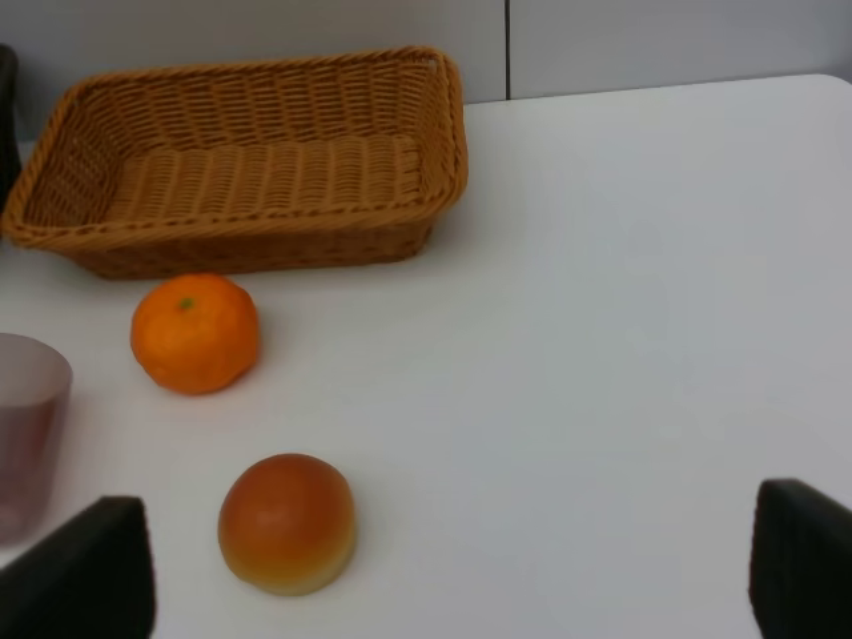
Q1. Which side of the fingers is the bottle at pixel (33, 372) on, and how far over?
A1. The TCP must translate sideways to align with the bottle at pixel (33, 372), by 21.7 cm left.

Q2. On which side, left or right, of the fingers is the fruit at pixel (196, 332)?
A2. From the hand's current position, the fruit at pixel (196, 332) is to the left.

